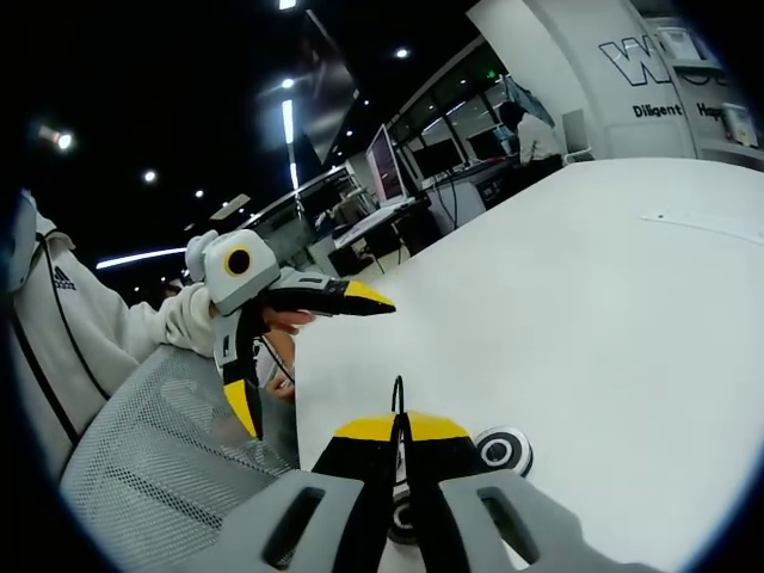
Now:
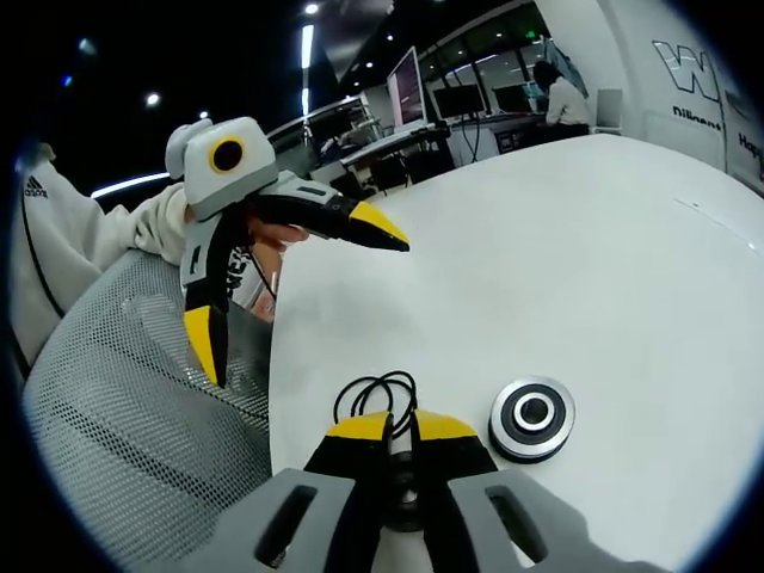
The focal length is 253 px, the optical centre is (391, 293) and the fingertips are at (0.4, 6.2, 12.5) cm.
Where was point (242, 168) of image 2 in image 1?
[252, 271]
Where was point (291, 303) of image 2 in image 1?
[309, 378]
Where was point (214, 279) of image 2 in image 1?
[244, 360]
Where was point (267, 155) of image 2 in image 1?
[270, 258]
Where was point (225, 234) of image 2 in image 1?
[246, 325]
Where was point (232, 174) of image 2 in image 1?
[244, 276]
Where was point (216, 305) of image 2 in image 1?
[249, 379]
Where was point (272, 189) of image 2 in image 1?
[278, 284]
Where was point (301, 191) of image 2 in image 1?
[301, 282]
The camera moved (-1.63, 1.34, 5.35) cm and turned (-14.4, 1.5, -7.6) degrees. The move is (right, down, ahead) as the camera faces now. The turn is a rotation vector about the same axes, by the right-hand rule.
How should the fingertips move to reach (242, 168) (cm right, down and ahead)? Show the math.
Same point in image 1: (252, 271)
Lens distortion: too large to triangulate
Depth ~ 14.6 cm
Right of the camera ~ -10.9 cm
Down from the camera ~ -9.1 cm
From the fingertips = (right, down, depth) - fingertips = (-10.9, -9.1, 14.6) - (0.4, 6.2, 12.5) = (-11.3, -15.3, 2.1) cm
Between the fingers? no
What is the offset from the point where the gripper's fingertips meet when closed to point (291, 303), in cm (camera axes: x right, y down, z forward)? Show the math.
Same point in image 1: (309, 378)
Lens distortion: small
With the camera's turn undone = (309, 378) rotated by (14.4, -1.5, 7.6) degrees = (299, 301)
Disparity in x = 299 - 291 = 8 px, too small to triangulate
Depth ~ 29.4 cm
Right of the camera ~ -12.3 cm
Down from the camera ~ 1.3 cm
From the fingertips = (right, down, depth) - fingertips = (-12.3, 1.3, 29.4) - (0.4, 6.2, 12.5) = (-12.7, -4.9, 16.9) cm
Between the fingers? no
